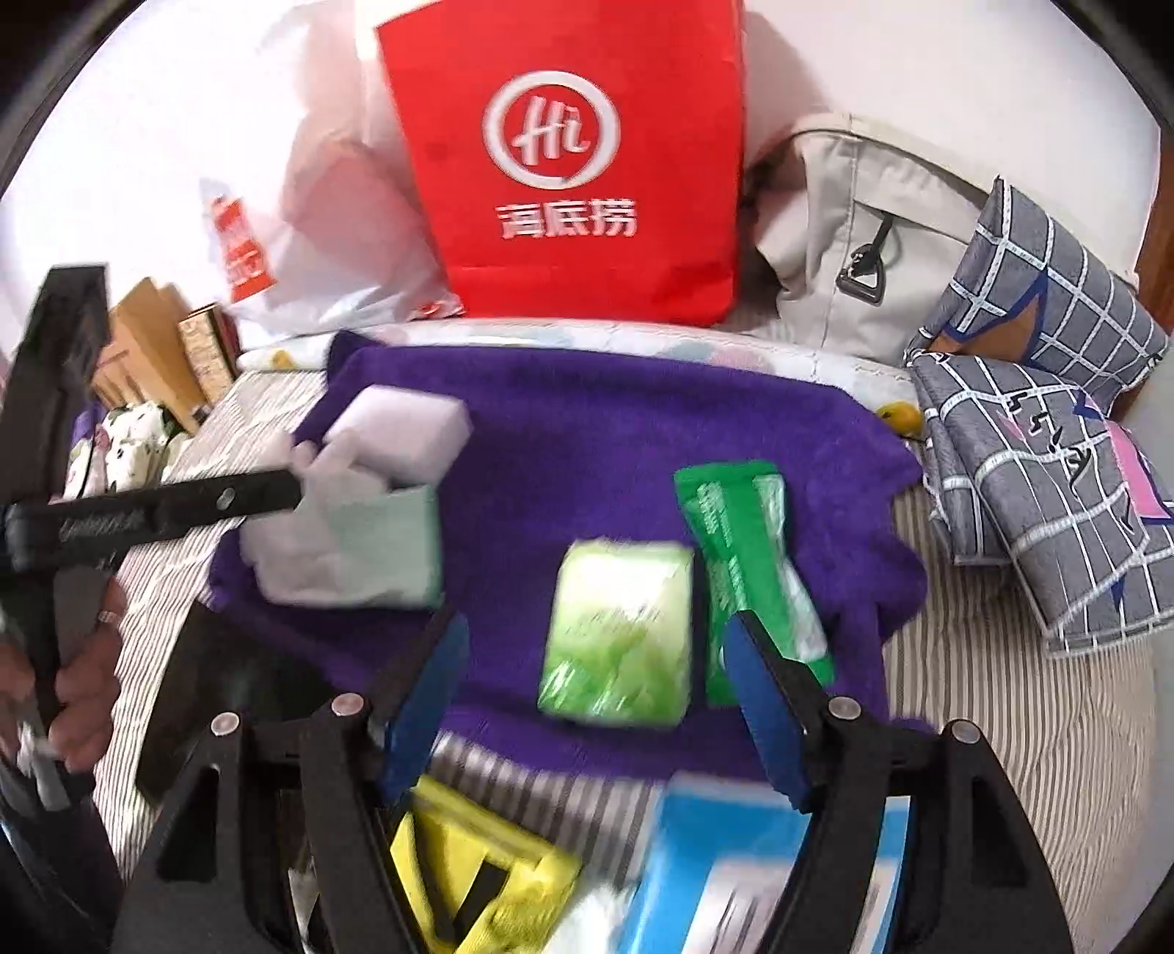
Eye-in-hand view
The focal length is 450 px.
Prompt: Is the green wipes packet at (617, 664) narrower than 7 cm or not?
Response: Yes.

Prompt: In this photo, would you say the yellow pouch is down or up from the green wipes packet?
Response: down

